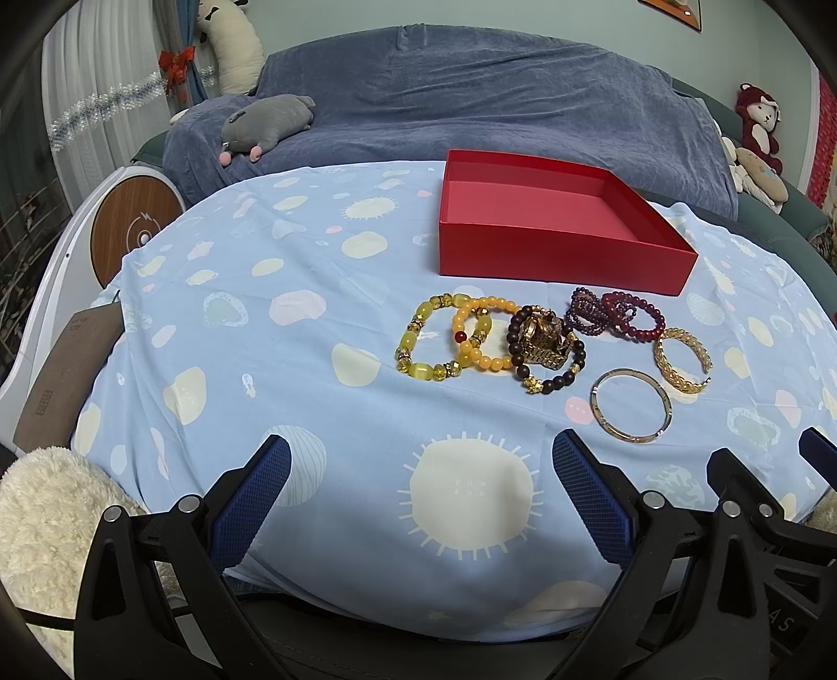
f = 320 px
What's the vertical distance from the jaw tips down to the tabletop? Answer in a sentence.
The tool tip's height over the tabletop is 1.4 inches.
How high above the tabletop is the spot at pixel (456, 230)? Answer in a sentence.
The spot at pixel (456, 230) is 1.7 inches above the tabletop.
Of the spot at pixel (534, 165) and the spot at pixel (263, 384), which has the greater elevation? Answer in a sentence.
The one that's higher is the spot at pixel (534, 165).
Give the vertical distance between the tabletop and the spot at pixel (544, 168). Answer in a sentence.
Relative to the tabletop, the height of the spot at pixel (544, 168) is 1.4 inches.
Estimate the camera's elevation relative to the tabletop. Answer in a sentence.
The lens's height over the tabletop is 6.1 inches.
